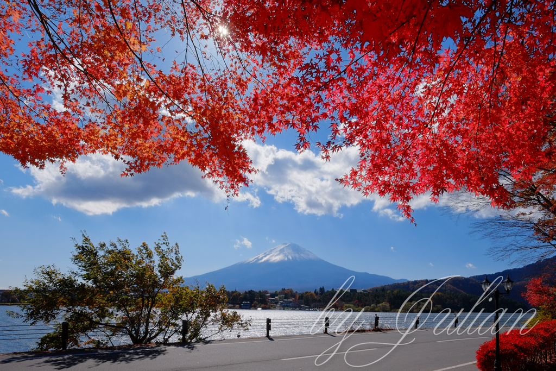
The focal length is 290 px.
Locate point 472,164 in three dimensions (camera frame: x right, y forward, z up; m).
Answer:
(4.42, 6.57, 0.48)

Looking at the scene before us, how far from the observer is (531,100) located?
5531mm

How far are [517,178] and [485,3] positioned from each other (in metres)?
3.95

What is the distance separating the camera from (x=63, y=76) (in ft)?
21.7

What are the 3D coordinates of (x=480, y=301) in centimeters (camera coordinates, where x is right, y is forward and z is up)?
(789, 1126, -450)

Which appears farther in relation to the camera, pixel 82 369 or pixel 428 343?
pixel 428 343

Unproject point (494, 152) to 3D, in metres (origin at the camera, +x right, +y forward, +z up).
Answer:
(4.77, 6.37, 0.72)

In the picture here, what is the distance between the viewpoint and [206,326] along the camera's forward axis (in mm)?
13242

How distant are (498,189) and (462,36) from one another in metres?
3.33

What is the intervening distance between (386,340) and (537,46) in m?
13.9

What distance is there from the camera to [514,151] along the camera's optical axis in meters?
5.94

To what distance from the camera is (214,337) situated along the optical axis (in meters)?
34.9

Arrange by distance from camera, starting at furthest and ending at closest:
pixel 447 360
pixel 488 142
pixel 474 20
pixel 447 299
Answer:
pixel 447 299 > pixel 447 360 > pixel 488 142 > pixel 474 20

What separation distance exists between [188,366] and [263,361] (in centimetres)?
220

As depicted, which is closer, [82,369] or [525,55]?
[525,55]

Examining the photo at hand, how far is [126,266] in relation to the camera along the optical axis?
39.1 ft

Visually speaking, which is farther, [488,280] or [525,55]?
[488,280]

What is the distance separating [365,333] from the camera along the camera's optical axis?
17.1 meters

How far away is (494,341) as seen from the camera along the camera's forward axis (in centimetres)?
893

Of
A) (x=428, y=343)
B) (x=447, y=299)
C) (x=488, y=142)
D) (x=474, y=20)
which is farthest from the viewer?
(x=447, y=299)

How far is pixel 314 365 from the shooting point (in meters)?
8.41

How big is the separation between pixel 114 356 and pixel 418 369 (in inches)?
366

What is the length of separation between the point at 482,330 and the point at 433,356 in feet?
63.8
